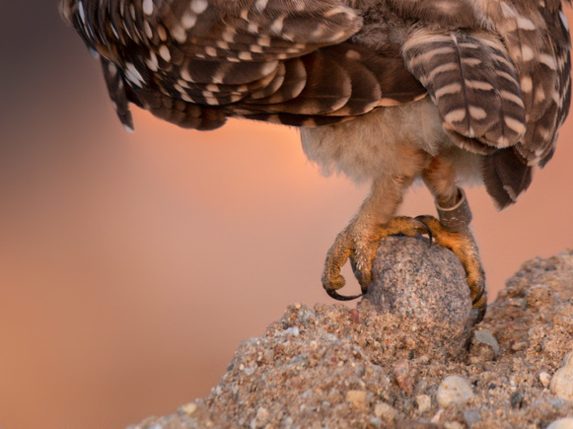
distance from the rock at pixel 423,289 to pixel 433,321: 1.0 cm.
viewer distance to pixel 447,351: 42.4 cm.
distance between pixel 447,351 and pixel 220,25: 9.6 cm.
